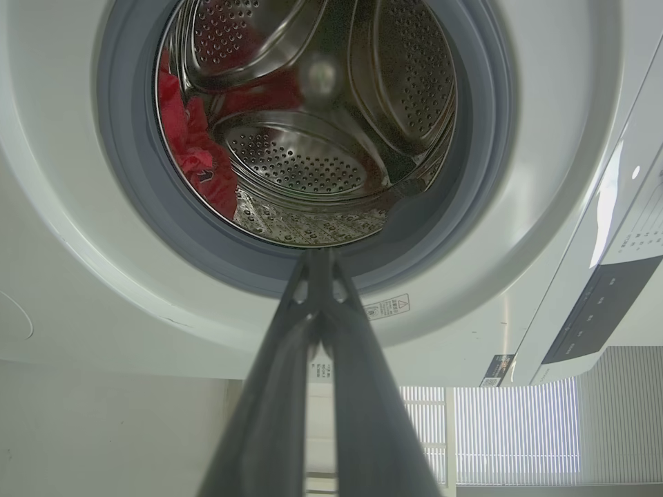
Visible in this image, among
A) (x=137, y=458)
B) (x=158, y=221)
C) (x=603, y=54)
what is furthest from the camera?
(x=137, y=458)

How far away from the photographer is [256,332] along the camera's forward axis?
420 millimetres

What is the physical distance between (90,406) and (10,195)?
596 millimetres

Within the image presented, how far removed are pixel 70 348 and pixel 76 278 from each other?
14.0 cm

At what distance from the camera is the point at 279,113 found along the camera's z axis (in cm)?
63.9

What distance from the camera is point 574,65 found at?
0.245 metres

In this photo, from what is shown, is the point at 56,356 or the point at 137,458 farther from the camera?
the point at 137,458

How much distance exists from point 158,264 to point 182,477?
110.7cm

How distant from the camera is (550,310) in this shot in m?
0.367

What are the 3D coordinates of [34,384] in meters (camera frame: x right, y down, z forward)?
(-0.513, 0.236, 0.568)

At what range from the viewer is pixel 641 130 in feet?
0.844

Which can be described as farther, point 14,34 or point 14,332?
point 14,332

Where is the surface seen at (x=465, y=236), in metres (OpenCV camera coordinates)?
(0.129, -0.012, 0.333)

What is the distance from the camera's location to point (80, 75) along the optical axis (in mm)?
260

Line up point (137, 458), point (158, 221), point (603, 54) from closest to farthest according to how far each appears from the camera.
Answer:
point (603, 54), point (158, 221), point (137, 458)

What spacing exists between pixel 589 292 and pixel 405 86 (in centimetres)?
42.9

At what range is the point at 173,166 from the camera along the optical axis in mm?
385

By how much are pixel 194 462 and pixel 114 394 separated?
591 millimetres

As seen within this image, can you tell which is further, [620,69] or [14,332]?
[14,332]

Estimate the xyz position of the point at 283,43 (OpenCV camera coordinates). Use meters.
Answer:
(-0.082, -0.350, 0.566)

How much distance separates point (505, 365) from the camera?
418 millimetres

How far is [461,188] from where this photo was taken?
303 mm

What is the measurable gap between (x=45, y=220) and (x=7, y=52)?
14.8 cm
